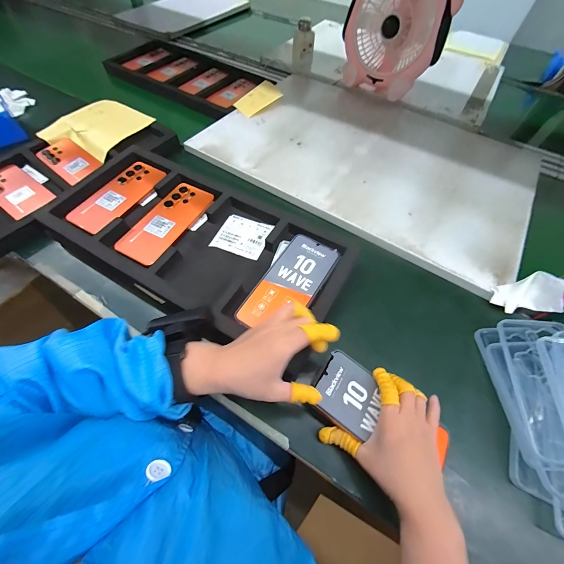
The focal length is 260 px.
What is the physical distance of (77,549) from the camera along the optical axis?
14.7 centimetres

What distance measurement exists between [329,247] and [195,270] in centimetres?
20.8

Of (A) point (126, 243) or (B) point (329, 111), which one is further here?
(B) point (329, 111)

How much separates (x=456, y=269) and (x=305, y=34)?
80.0 cm

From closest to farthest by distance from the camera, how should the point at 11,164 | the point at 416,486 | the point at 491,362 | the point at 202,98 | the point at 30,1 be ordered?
the point at 416,486
the point at 491,362
the point at 11,164
the point at 202,98
the point at 30,1

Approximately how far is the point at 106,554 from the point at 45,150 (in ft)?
2.367

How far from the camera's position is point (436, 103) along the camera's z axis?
72.5 centimetres

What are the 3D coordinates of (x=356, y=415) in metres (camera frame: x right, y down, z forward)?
(0.087, 0.156, 0.306)

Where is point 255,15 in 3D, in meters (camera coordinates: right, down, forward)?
(-0.112, -1.131, 1.107)

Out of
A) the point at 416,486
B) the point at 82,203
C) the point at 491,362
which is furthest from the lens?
the point at 82,203

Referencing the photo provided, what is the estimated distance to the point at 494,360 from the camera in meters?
0.375

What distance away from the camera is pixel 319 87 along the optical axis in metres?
0.798

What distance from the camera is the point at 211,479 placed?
0.804 ft

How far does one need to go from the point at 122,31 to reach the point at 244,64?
22.09 inches

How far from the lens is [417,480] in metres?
0.251

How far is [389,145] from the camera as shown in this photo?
23.67 inches

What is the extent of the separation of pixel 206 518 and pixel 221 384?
0.101 m

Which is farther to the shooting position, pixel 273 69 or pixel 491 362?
pixel 273 69

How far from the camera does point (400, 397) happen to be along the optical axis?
297mm

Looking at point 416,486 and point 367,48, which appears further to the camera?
point 367,48

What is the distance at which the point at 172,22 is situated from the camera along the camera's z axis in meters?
1.086

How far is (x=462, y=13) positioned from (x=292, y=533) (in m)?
2.601

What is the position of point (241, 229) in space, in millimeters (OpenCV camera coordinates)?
(-69, -89, 442)
